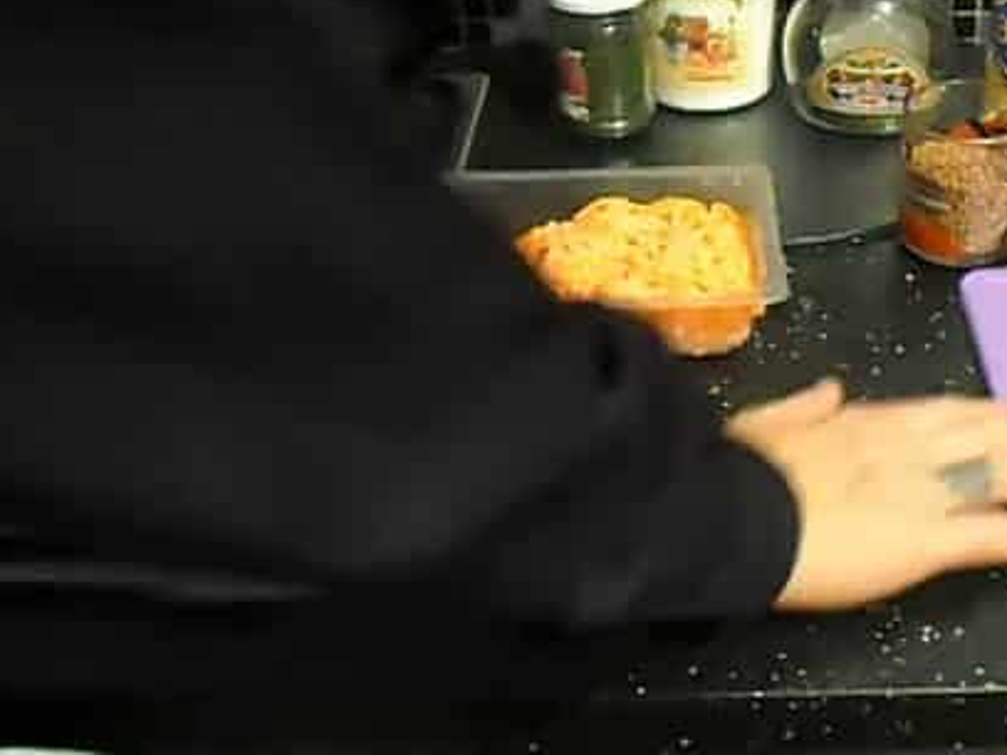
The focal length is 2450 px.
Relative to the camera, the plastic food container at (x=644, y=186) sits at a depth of 5 ft.
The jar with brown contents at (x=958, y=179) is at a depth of 5 ft.
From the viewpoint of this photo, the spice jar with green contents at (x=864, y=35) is 5 ft away.
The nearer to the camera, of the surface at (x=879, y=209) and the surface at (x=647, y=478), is the surface at (x=647, y=478).
